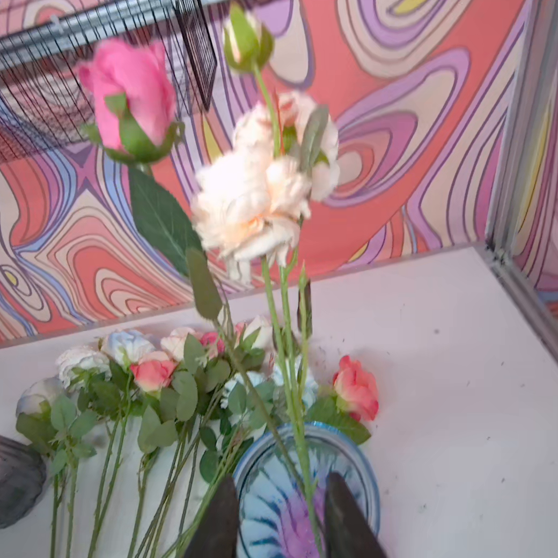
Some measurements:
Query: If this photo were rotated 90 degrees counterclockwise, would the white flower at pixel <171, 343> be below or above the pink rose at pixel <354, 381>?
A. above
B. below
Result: B. below
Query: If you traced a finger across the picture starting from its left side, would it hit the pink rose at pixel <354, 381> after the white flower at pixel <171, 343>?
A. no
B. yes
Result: B. yes
